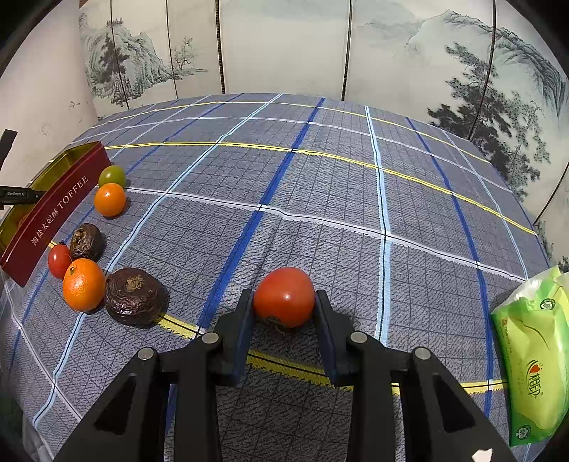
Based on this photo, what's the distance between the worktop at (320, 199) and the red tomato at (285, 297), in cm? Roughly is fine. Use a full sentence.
Taking depth into account, the worktop at (320, 199) and the red tomato at (285, 297) are 11 cm apart.
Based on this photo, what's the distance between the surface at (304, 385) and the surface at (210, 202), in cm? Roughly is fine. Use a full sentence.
Taking depth into account, the surface at (304, 385) and the surface at (210, 202) are 16 cm apart.
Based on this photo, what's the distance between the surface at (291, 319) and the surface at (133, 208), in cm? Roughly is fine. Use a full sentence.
Taking depth into account, the surface at (291, 319) and the surface at (133, 208) are 19 cm apart.
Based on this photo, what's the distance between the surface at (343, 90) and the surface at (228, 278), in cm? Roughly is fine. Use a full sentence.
Taking depth into account, the surface at (343, 90) and the surface at (228, 278) are 81 cm apart.
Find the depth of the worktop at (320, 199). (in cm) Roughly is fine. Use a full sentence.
The worktop at (320, 199) appears at a camera distance of 19 cm.
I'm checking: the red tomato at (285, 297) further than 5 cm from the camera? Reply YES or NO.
YES
